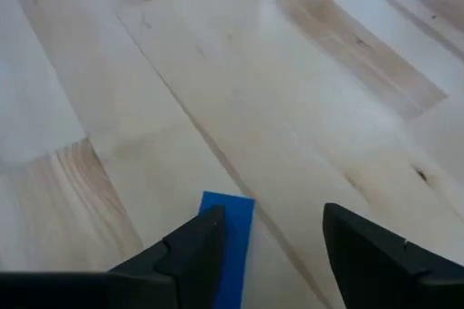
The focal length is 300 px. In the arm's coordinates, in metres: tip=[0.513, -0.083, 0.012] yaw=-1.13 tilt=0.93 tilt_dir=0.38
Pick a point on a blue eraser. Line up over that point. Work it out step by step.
Blue eraser: pixel (230, 251)
Where the gripper would land: (272, 228)
Offset right in the picture ≈ -0.017 m
Offset up in the picture ≈ -0.012 m
Picture right, in the arm's axes = (cos(yaw), sin(yaw)) = (cos(-1.13), sin(-1.13)) = (0.427, -0.904)
Picture up, in the arm's axes = (-sin(yaw), cos(yaw)) = (0.904, 0.427)
Move = offset right × picture right + offset up × picture up = -0.017 × (0.427, -0.904) + (-0.012) × (0.904, 0.427) = (-0.018, 0.010) m
Target = tip + move = (0.513, -0.083) + (-0.018, 0.010) = (0.495, -0.073) m
Distance to move = √((-0.018)² + 0.010²) = 0.021 m
Already lined up (within 0.02 m)? 0.021 ≥ 0.02, so no
